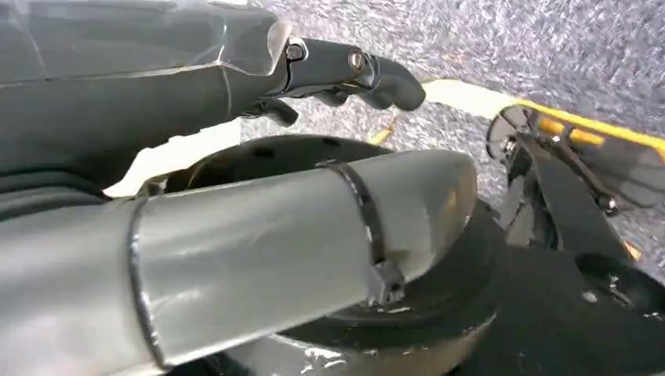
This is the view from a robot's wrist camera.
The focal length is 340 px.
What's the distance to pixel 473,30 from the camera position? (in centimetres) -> 49.4 cm
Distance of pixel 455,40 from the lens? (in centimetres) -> 51.6 cm
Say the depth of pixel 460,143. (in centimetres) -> 54.7 cm
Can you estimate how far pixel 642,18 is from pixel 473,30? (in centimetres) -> 19.1 cm
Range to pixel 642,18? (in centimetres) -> 37.0 cm
